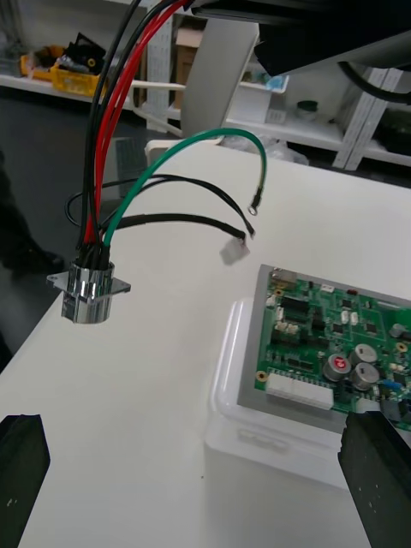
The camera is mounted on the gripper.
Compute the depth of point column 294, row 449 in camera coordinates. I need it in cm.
It's 28.9 centimeters away.
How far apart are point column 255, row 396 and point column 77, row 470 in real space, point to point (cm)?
Roughly 21.2 centimeters in a straight line.
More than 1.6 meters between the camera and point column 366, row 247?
No
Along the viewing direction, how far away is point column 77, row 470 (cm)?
34.0 centimeters or so.
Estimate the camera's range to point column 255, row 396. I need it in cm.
Point column 255, row 396 sits about 26.8 centimeters away.
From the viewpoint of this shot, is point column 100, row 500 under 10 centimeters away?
No
